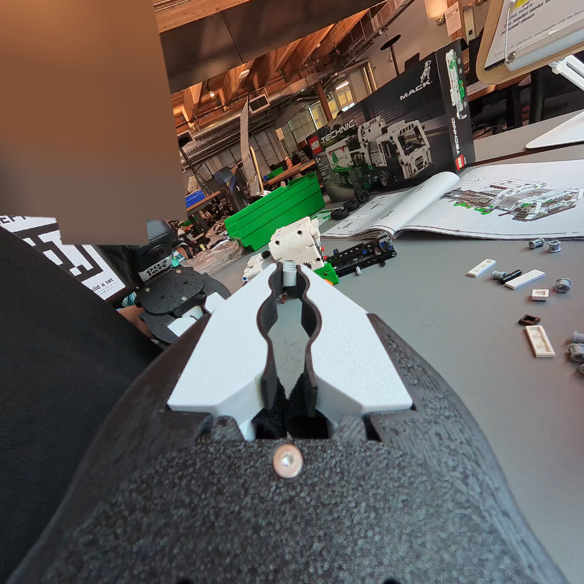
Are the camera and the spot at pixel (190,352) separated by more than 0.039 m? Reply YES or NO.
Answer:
YES
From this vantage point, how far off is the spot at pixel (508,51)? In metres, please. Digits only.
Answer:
0.340
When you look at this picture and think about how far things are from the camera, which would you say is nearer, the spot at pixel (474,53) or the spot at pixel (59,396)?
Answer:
spot at pixel (59,396)
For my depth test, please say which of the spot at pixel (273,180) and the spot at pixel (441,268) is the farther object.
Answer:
spot at pixel (273,180)
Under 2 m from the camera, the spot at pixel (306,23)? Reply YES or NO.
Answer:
NO
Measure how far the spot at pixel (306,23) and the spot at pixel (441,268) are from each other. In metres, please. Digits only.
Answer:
5.589
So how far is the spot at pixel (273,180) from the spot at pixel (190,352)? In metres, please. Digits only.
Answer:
4.284
